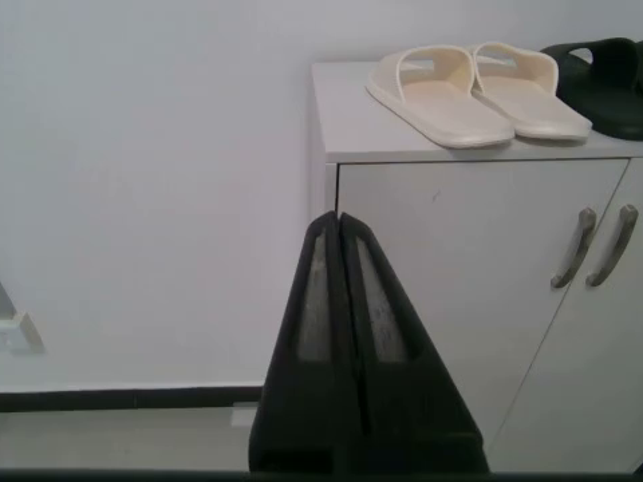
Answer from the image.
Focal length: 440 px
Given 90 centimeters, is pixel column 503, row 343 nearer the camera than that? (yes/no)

yes

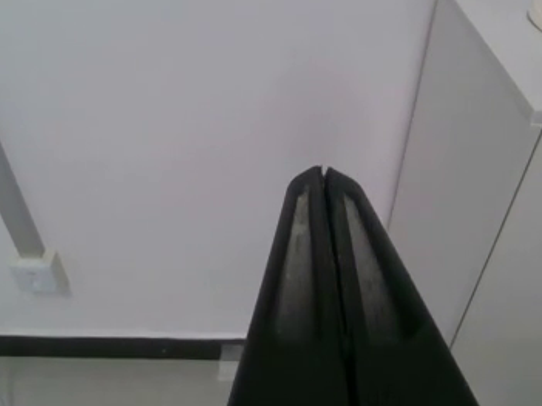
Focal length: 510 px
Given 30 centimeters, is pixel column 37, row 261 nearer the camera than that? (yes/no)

no

